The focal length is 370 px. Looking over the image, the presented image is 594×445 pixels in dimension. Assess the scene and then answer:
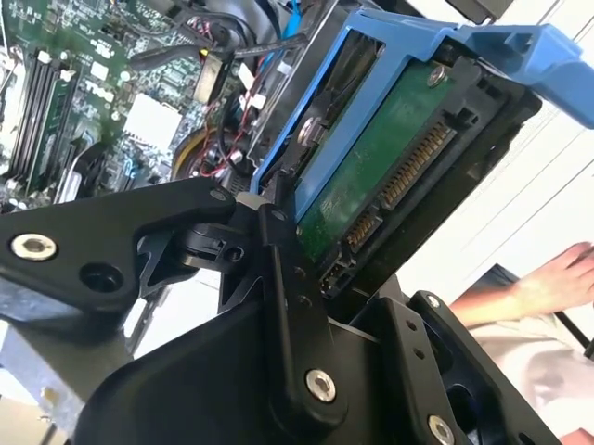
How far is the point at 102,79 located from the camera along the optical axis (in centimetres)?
34.0

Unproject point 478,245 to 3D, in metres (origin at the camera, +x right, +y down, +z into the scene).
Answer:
(0.232, 0.031, 0.464)

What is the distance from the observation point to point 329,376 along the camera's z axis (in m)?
0.068

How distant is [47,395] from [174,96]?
1.088 feet

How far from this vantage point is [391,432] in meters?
0.073

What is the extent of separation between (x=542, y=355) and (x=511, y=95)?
2.595 feet

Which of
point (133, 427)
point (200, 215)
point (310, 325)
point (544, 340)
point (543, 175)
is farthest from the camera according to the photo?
point (544, 340)

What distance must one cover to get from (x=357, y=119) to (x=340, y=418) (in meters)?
0.092

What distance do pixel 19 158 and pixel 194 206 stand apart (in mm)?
375

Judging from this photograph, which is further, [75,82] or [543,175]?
[543,175]

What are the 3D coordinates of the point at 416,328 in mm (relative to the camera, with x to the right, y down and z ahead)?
(32, 28, 96)

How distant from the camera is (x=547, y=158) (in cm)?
40.2

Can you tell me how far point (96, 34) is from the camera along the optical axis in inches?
12.64

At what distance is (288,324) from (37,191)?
0.414m

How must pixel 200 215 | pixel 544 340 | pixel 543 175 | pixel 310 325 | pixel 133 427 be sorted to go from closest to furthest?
pixel 133 427 → pixel 310 325 → pixel 200 215 → pixel 543 175 → pixel 544 340

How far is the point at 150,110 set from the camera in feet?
1.151

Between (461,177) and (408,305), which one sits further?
(408,305)

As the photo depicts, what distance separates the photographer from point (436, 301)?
120 millimetres

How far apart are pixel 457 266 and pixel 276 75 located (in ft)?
1.150

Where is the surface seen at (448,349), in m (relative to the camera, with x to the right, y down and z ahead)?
(0.044, 0.037, 0.106)

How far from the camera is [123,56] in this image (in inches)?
12.99

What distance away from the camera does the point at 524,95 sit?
7.8cm

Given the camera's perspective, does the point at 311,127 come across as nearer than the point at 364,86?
No
